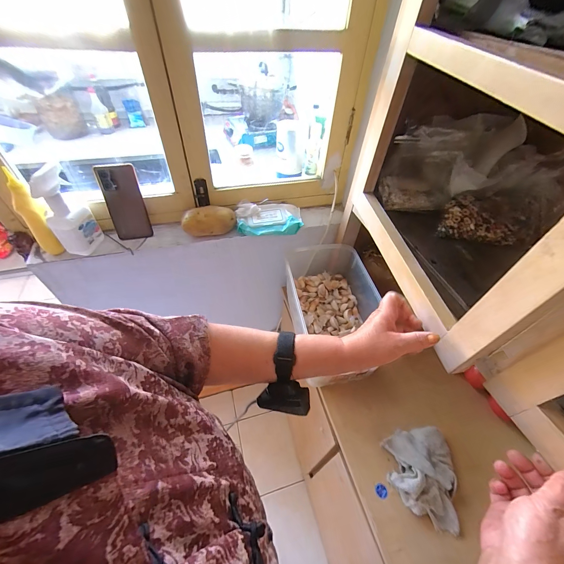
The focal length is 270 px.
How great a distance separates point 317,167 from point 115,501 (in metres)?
0.860

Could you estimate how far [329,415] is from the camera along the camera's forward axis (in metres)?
0.620

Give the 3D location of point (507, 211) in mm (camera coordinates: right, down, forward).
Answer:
(469, -146, 559)

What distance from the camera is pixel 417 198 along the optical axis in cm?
58.8

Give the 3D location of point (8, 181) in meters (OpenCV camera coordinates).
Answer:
(-0.502, -0.184, 0.493)

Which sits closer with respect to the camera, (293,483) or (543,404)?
(543,404)

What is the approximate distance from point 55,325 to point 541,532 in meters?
0.457

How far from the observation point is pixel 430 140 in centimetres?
55.7

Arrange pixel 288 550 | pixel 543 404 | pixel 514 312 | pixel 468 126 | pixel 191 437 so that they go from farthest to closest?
pixel 288 550
pixel 468 126
pixel 543 404
pixel 514 312
pixel 191 437

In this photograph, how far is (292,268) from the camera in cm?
79.2

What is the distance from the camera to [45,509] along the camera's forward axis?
12.2 centimetres

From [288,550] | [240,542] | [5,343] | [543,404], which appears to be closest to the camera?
[5,343]

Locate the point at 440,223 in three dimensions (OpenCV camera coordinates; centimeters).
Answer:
(33.1, -12.2, 56.3)

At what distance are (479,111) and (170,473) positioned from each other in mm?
788

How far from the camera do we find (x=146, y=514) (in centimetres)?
17.0

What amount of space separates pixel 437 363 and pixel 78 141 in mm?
2030

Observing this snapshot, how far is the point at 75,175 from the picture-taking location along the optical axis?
0.573m

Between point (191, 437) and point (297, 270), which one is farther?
point (297, 270)

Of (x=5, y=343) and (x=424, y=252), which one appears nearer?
(x=5, y=343)

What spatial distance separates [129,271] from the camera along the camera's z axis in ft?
2.163

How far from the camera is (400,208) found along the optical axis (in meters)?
0.602

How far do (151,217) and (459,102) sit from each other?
72.2cm

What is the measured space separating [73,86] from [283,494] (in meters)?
2.334
